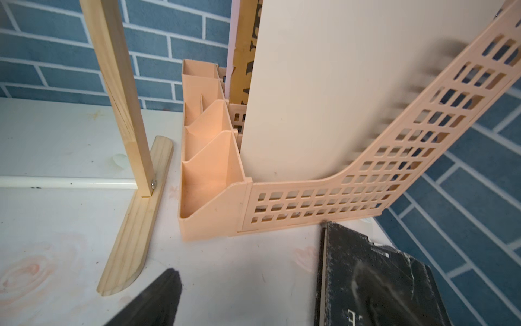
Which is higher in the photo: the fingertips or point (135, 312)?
In the photo, the fingertips appear higher than point (135, 312).

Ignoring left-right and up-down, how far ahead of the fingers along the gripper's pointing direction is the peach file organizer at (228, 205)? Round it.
10 centimeters ahead.

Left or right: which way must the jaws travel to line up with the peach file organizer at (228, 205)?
From what I can see, left.

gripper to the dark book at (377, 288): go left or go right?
I'd say right.

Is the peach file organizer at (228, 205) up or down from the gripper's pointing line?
The gripper should go down.

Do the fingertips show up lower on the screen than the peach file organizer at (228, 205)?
Yes.

